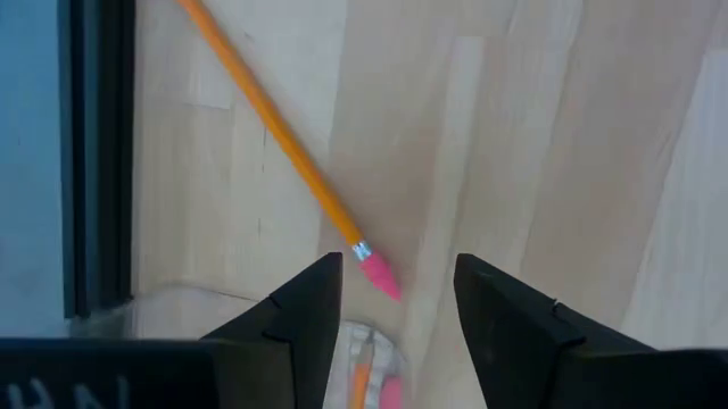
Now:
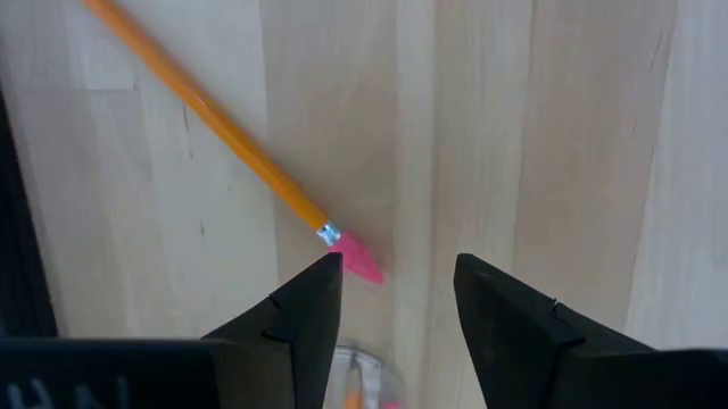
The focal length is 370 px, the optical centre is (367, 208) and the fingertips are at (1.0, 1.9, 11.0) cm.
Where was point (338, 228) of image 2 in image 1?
[370, 247]
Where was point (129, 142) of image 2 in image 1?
[217, 150]
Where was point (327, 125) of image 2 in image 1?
[375, 160]
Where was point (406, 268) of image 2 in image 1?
[422, 289]
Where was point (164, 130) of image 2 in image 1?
[246, 144]
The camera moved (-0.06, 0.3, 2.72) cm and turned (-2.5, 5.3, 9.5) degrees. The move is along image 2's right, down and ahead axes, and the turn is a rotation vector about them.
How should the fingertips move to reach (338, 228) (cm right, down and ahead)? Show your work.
In image 1: (370, 247)
Lens distortion: small
Corrected for the turn = (370, 247) rotated by (2.5, -5.3, -9.5) degrees = (341, 233)
Disparity in y = 233 - 228 = 5 px, too small to triangulate
Depth by eye ~ 14.3 cm
Right of the camera = (x - centre x) * depth / focal length = (338 - 367) * 14.3 / 370 = -1.1 cm
Down from the camera = (y - centre y) * depth / focal length = (228 - 208) * 14.3 / 370 = 0.8 cm
Offset = (right, down, depth) - fingertips = (-1.1, 0.8, 14.3) - (1.0, 1.9, 11.0) = (-2.1, -1.1, 3.3) cm
Between the fingers? no
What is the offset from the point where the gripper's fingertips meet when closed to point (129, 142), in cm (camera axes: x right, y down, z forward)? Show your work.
In image 1: (217, 150)
Lens distortion: small
Corrected for the turn = (217, 150) rotated by (2.5, -5.3, -9.5) degrees = (165, 160)
Disparity in x = 165 - 129 = 36 px
Pixels from centre = 165 - 367 = -202 px
Depth = (focal length * move right - pixels from centre * move ahead) / disparity = (370 * (-0.06) - (-202) * 2.72) / 36 = (-22.2 - (-549.44)) / 36 = 527.24 / 36 = 14.6 cm
Right of the camera = (x - centre x) * depth / focal length = (129 - 367) * 14.6 / 370 = -9.4 cm
Down from the camera = (y - centre y) * depth / focal length = (142 - 208) * 14.6 / 370 = -2.6 cm
Offset = (right, down, depth) - fingertips = (-9.4, -2.6, 14.6) - (1.0, 1.9, 11.0) = (-10.4, -4.5, 3.6) cm
Between the fingers? no
